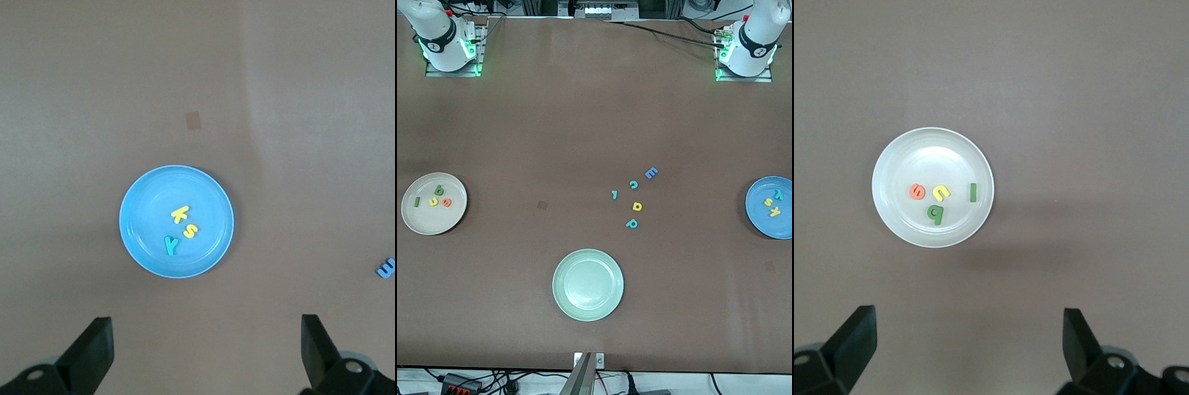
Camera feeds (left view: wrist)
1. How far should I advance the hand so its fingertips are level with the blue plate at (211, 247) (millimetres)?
405
